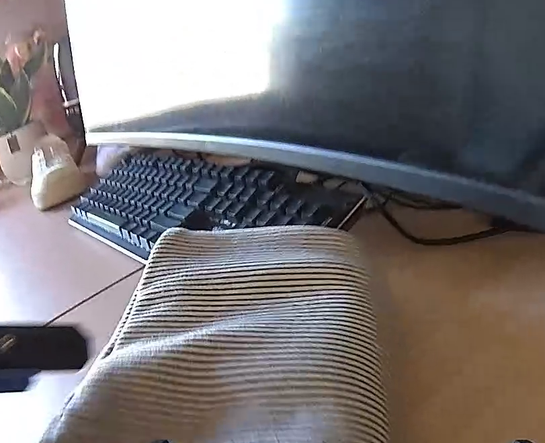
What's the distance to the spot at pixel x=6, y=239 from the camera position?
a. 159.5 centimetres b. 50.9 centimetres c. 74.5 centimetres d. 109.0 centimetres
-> c
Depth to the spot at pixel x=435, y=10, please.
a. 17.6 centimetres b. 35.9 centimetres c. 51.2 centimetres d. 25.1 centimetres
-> d
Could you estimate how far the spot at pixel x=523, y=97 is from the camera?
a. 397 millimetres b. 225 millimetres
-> b
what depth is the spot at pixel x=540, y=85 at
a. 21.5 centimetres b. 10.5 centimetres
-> a
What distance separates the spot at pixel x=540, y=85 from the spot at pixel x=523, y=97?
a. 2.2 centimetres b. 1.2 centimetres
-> b
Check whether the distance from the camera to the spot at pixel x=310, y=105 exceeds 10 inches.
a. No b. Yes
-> b
